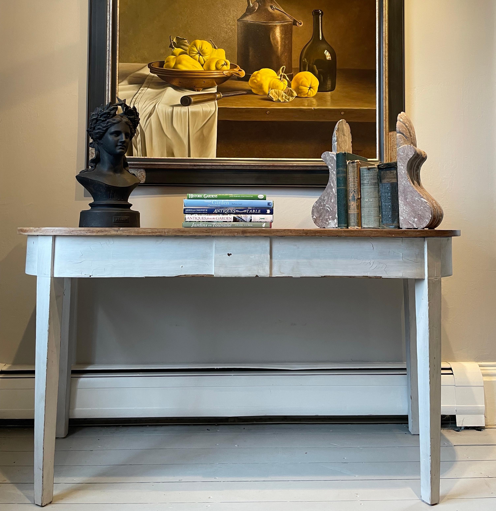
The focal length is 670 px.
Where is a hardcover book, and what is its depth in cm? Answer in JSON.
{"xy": [226, 203], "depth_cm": 194.8}
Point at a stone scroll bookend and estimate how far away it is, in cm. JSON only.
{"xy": [411, 182], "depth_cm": 191.3}
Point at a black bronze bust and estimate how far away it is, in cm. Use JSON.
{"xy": [110, 167], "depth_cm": 201.7}
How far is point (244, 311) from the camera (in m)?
2.391
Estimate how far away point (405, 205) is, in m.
1.921
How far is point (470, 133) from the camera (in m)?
2.411
